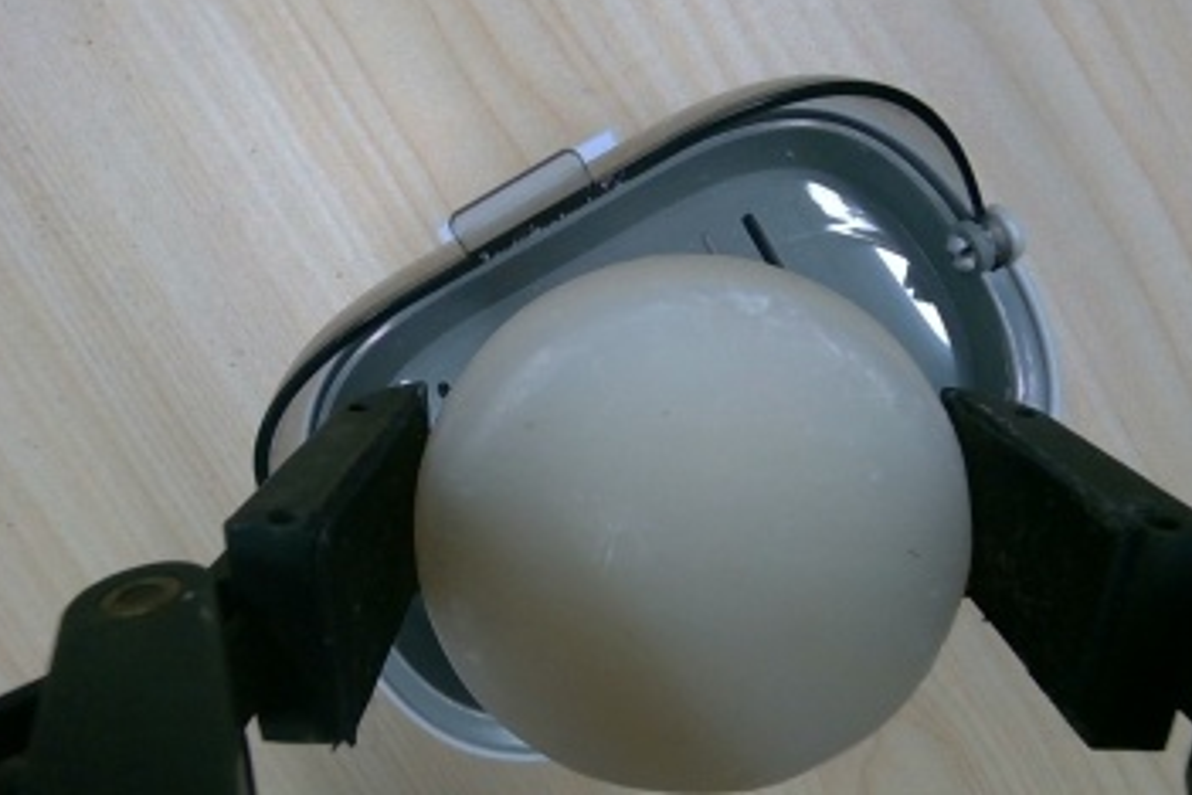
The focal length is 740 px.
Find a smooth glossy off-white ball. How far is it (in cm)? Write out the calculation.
Position in the image: (694, 490)
Edges: (419, 523), (969, 523)
Apparent size = 969 − 419 = 550 px
True size ≈ 5.9 cm
Depth = focal length × true size ÷ apparent size = 740 × 5.9 ÷ 550 = 7.9 cm
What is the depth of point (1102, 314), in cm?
16.9
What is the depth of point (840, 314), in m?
0.08
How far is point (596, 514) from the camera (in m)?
0.07
